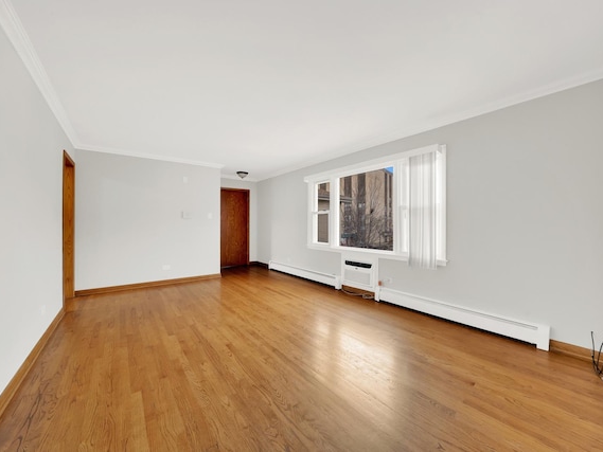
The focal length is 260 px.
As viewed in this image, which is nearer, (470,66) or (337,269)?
(470,66)

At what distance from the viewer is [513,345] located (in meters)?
2.50

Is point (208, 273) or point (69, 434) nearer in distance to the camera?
point (69, 434)

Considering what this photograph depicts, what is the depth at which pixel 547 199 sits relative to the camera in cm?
239

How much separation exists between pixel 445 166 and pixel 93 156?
215 inches

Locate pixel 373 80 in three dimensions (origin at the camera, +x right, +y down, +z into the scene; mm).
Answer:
(657, -1308, 2349)

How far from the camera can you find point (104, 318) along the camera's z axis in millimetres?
3423

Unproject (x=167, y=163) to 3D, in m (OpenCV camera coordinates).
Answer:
(-2.58, -1.21, 5.21)

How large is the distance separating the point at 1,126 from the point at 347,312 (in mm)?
3576

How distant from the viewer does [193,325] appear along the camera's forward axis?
10.3 feet

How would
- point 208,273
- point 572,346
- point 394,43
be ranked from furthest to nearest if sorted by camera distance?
point 208,273 > point 572,346 > point 394,43

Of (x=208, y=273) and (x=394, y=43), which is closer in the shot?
(x=394, y=43)

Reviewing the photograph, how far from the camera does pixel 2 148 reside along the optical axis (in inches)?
70.0

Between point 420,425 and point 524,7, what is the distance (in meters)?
2.56

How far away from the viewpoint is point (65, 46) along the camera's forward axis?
6.52 feet

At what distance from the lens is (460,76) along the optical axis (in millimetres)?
2249

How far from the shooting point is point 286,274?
6.16 meters

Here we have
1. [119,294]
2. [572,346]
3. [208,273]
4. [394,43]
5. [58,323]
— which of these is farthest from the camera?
[208,273]

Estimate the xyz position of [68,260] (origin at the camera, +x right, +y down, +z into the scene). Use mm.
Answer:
(-3665, 554, 4292)

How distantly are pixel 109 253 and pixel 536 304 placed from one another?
236 inches

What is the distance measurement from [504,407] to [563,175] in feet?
6.75

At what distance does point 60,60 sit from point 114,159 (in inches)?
113

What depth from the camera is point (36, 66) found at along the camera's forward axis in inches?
87.4
